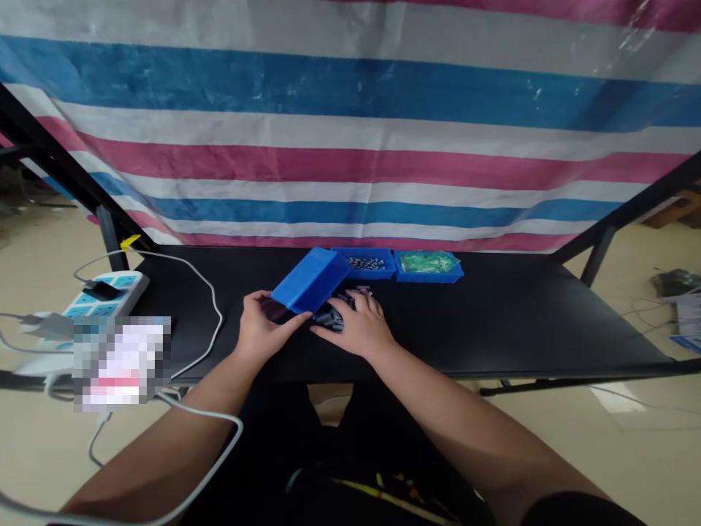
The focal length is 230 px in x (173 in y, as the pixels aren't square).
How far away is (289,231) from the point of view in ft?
1.787

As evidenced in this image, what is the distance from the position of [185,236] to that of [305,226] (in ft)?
1.050

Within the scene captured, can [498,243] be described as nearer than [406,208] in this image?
No

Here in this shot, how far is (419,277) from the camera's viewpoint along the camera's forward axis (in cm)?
51.6

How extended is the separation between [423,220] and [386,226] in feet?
0.286

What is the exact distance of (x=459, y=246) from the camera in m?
0.672

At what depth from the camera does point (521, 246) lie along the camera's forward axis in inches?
27.52

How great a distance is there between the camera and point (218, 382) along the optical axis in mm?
299

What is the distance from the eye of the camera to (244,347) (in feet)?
1.103

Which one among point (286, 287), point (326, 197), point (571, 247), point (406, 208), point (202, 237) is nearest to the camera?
point (286, 287)

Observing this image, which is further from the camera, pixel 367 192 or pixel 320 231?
pixel 320 231

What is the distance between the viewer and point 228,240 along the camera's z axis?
585 millimetres

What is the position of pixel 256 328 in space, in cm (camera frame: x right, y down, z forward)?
(-14.4, 13.0, 34.4)

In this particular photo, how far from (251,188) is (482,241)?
0.622 m

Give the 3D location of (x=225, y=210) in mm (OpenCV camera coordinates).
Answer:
(-270, -149, 484)

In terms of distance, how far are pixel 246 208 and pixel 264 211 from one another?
37 mm

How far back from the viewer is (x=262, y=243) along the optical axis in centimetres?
58.5

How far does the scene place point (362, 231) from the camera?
57.1cm

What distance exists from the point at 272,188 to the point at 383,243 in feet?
1.062

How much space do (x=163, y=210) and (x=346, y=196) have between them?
0.406 m

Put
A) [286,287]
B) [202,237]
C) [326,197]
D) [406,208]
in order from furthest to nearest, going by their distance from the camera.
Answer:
[202,237] → [406,208] → [326,197] → [286,287]

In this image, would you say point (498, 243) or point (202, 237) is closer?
point (202, 237)

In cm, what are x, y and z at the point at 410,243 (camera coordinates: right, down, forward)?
(16.5, -7.3, 63.3)
